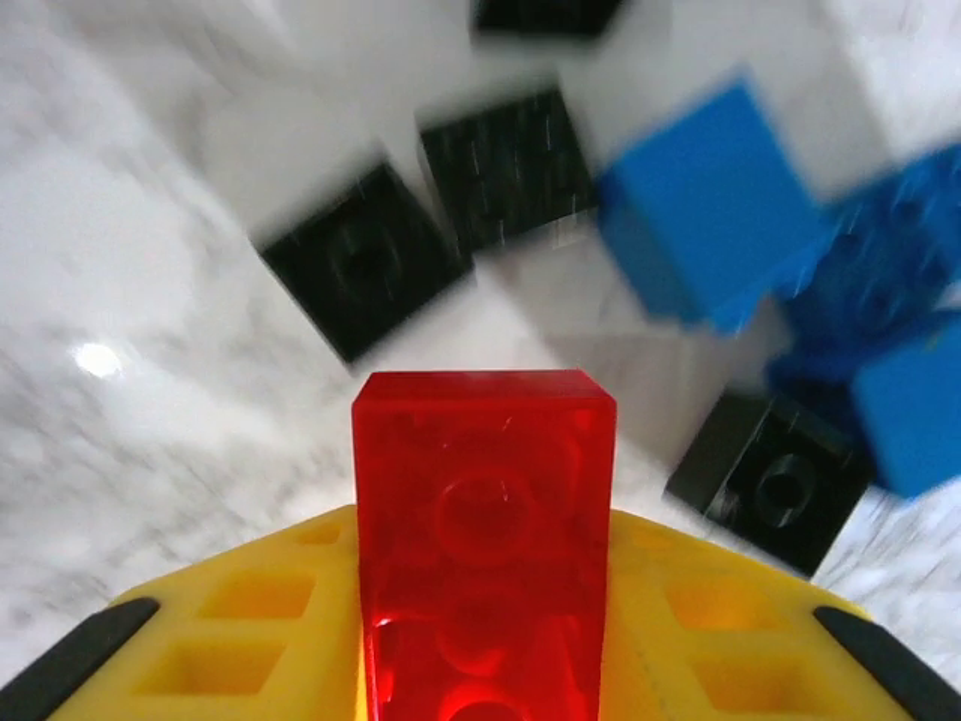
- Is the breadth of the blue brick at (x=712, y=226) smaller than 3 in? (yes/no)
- Yes.
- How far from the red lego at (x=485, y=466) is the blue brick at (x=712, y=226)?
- 2.9 in.
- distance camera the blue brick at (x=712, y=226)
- 4.5 in.
